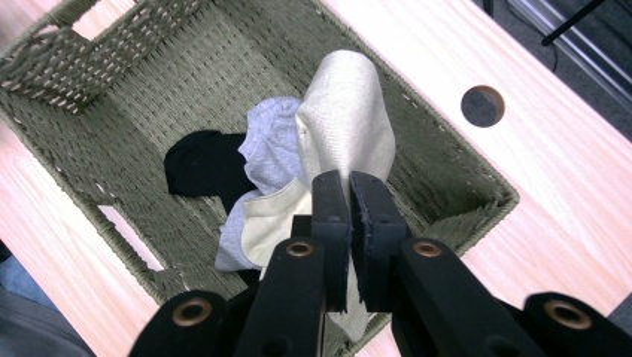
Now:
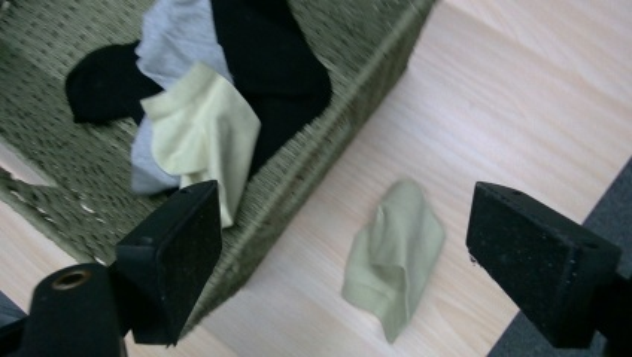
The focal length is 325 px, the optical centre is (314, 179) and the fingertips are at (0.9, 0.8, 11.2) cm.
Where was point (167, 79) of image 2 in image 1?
[267, 187]
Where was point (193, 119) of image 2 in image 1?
[282, 224]
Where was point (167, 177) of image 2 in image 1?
[247, 263]
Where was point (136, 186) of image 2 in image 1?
[218, 264]
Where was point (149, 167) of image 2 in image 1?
[233, 250]
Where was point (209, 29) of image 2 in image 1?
[299, 138]
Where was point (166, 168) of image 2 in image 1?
[249, 257]
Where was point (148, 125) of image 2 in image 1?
[240, 217]
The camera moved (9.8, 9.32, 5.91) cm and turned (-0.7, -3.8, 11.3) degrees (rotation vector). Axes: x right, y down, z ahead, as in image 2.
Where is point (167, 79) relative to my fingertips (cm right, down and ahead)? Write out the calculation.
In image 1: (267, 187)
Lens distortion: small
With the camera's turn undone = (267, 187) rotated by (0.7, 3.8, -11.3) degrees = (291, 190)
Disparity in x = 291 − 167 = 124 px
Pixels from centre = 291 − 314 = -23 px
Depth = (focal length × move right − pixels from centre × move ahead) / disparity = (325 × 9.8 − (-23) × 5.91) / 124 = (3185 − (-135.93)) / 124 = 3320.93 / 124 = 26.8 cm
Right of the camera ≈ -12.3 cm
Down from the camera ≈ -8.4 cm
Offset = (right, down, depth) − fingertips = (-12.3, -8.4, 26.8) − (0.9, 0.8, 11.2) = (-13.2, -9.2, 15.6) cm
Would the fingertips close on that exact spot? no
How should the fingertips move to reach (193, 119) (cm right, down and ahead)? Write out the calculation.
In image 1: (282, 224)
Lens distortion: small
With the camera's turn undone = (282, 224) rotated by (0.7, 3.8, -11.3) degrees = (313, 223)
Disparity in x = 313 − 193 = 120 px
Pixels from centre = 313 − 314 = -1 px
Depth = (focal length × move right − pixels from centre × move ahead) / disparity = (325 × 9.8 − (-1) × 5.91) / 120 = (3185 − (-5.91)) / 120 = 3190.91 / 120 = 26.6 cm
Right of the camera ≈ -10.1 cm
Down from the camera ≈ -5.0 cm
Offset = (right, down, depth) − fingertips = (-10.1, -5.0, 26.6) − (0.9, 0.8, 11.2) = (-11.0, -5.8, 15.4) cm
Would the fingertips close on that exact spot? no
